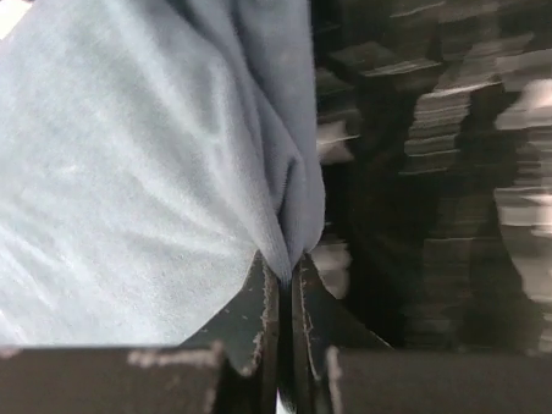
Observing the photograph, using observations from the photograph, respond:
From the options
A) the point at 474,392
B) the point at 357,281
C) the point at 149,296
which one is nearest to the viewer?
the point at 474,392

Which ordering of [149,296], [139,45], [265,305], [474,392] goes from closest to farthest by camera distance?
[474,392] → [265,305] → [139,45] → [149,296]

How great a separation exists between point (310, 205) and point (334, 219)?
0.122ft

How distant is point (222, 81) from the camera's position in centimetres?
13.5

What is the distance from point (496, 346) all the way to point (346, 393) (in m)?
0.167

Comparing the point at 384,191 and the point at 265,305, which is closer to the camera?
the point at 265,305

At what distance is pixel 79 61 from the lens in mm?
148

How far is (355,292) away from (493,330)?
5.2 cm

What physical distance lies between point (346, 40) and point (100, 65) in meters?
0.079

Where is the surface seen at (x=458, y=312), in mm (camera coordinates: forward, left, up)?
(175, -68, -39)

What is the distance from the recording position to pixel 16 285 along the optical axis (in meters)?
0.196

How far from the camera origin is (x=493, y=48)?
14.5 centimetres

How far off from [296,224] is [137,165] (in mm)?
53

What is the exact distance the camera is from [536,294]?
6.48 inches

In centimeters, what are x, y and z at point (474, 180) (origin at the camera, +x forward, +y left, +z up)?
(15.9, -6.7, 0.9)

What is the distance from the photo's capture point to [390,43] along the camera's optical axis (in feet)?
0.504

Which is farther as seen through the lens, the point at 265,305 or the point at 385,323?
the point at 385,323

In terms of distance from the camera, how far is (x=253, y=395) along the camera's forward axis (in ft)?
0.150

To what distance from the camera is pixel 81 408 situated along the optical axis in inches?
1.26

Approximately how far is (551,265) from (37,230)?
0.184 meters

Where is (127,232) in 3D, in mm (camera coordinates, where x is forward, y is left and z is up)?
(160, 49, -8)

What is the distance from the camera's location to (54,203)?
0.171 meters
